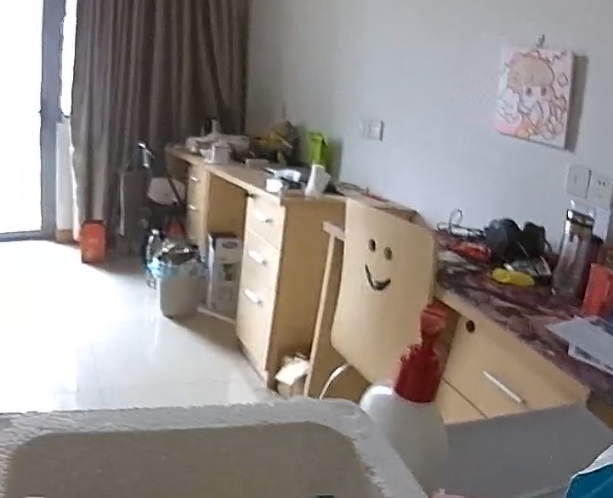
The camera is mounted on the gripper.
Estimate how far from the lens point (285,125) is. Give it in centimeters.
Its depth is about 287 cm.

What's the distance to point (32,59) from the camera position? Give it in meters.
3.08 m.

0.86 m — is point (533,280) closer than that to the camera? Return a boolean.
false

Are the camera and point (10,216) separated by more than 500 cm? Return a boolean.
false

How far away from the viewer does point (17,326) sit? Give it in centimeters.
The camera is 210 cm from point (17,326).

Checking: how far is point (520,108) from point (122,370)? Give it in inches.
I'd say 68 in.

